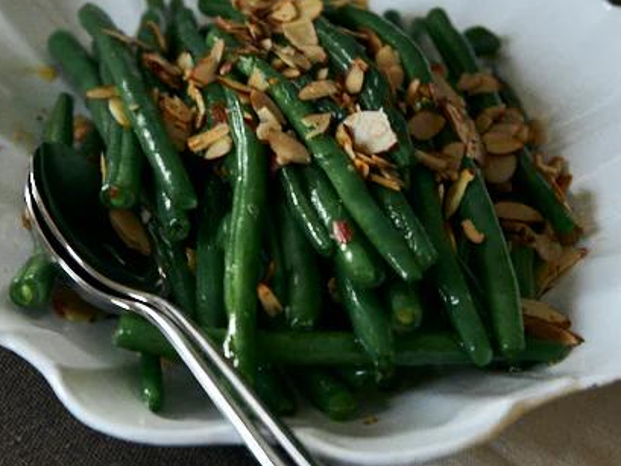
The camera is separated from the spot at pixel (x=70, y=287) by 880mm.
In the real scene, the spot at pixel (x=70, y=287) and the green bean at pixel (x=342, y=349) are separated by 94mm, point to point.
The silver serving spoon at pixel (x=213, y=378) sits 815mm from the camera.
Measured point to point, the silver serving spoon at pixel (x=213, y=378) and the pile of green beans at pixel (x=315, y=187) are 94mm apart.
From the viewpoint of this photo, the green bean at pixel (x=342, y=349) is 850mm away.
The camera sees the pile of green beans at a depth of 885mm.
